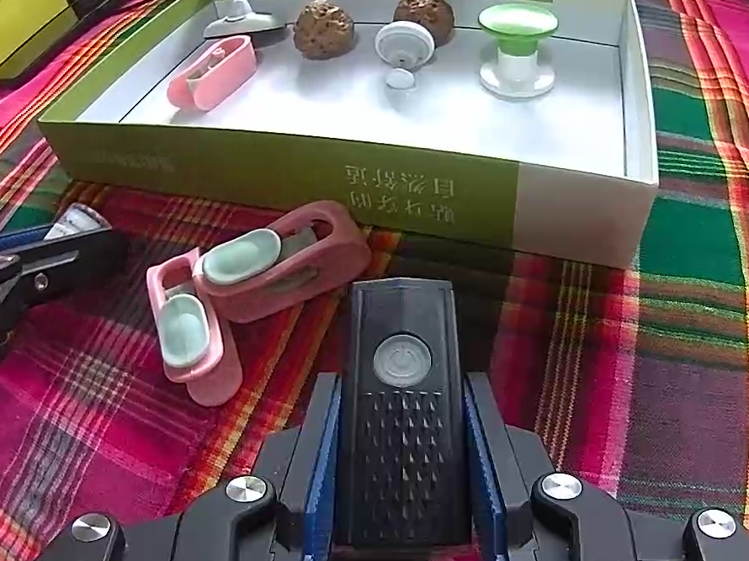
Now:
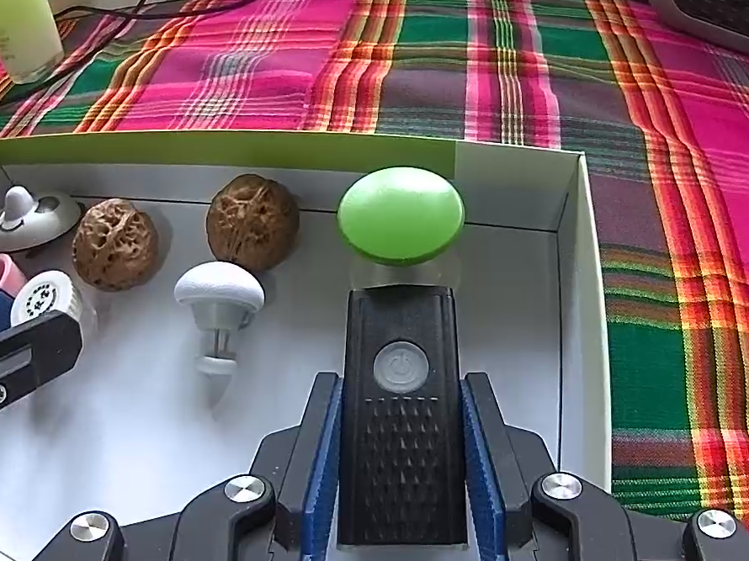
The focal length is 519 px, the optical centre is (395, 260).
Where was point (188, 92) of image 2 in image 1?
out of view
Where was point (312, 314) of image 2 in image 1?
[462, 67]
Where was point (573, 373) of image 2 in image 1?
[629, 85]
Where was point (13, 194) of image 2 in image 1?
[238, 2]
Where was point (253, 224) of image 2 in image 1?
[428, 11]
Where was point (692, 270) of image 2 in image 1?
[711, 76]
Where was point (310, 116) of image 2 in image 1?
out of view
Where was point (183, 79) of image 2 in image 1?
out of view
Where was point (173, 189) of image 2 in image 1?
[361, 12]
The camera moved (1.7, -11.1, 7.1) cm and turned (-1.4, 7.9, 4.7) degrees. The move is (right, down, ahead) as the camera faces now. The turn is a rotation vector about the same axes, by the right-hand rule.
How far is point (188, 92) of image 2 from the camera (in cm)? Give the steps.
Match in image 1: out of view, so can't triangulate
Depth by eye ≈ 23.6 cm
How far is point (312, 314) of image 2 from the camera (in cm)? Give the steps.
Match in image 1: (462, 67)
Lens distortion: too large to triangulate
Depth by eye ≈ 15.3 cm
